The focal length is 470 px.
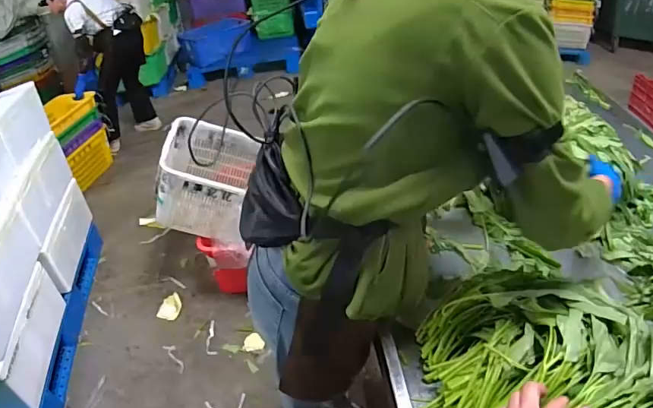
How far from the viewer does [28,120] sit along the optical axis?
1.720 metres

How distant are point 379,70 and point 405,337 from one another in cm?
45.7

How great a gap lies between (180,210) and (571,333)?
152.2 cm

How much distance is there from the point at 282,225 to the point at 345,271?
4.37 inches

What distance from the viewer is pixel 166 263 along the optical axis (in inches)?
86.68

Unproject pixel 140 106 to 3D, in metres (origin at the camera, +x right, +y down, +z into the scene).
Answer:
(-1.505, -0.851, 3.592)

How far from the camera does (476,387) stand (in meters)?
0.583

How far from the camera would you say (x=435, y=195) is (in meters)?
0.611

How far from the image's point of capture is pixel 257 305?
770mm

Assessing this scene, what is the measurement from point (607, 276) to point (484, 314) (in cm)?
40.9

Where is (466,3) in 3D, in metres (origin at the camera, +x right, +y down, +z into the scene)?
(0.156, -0.230, 0.474)

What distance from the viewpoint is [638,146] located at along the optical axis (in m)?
1.462

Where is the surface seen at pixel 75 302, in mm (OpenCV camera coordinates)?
(-1167, 420, 1907)

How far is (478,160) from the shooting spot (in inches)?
23.15

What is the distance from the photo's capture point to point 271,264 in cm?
71.7

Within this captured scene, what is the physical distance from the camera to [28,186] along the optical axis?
1.652m
